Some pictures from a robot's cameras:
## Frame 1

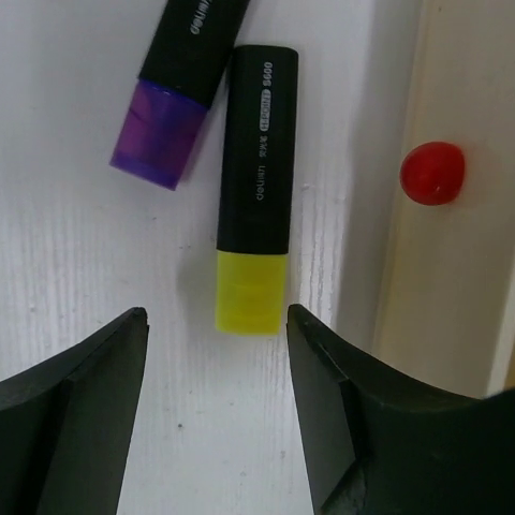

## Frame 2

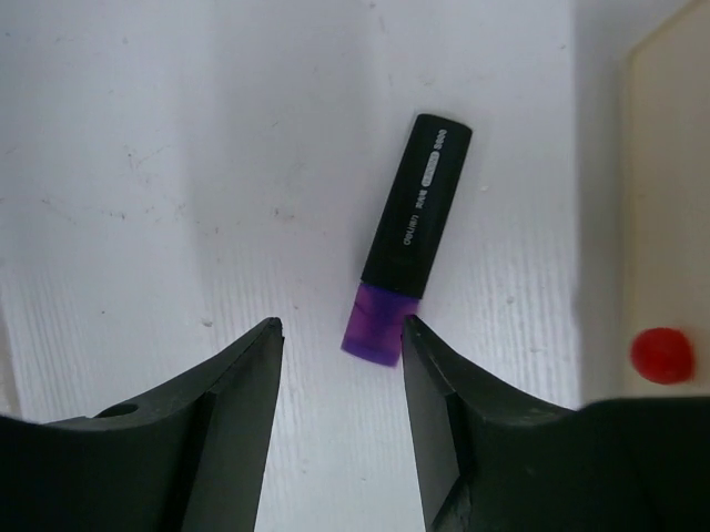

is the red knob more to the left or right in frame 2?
Right

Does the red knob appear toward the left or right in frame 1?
Right

